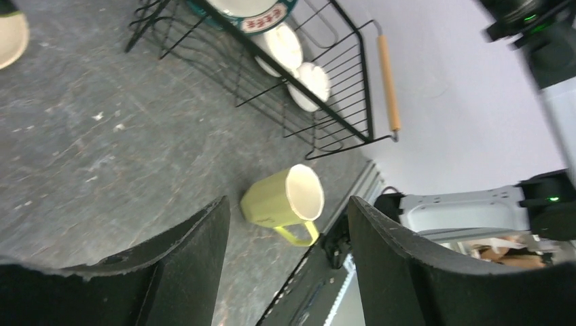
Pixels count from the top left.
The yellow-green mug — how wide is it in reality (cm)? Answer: 11 centimetres.
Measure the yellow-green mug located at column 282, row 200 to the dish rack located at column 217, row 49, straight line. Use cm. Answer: 31 centimetres.
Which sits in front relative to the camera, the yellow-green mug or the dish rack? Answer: The yellow-green mug.
